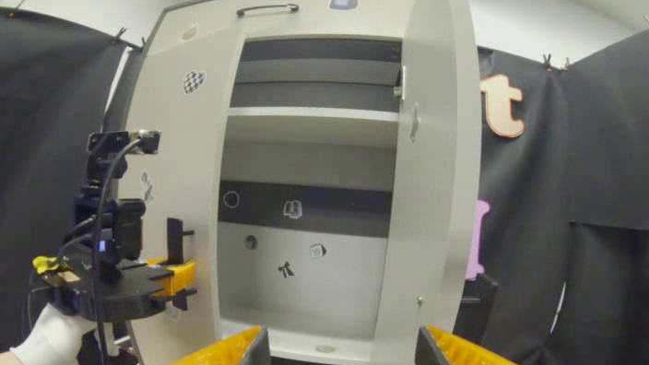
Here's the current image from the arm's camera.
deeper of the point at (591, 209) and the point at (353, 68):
The point at (591, 209)
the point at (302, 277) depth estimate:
411 mm
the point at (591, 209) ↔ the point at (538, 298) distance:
263 mm
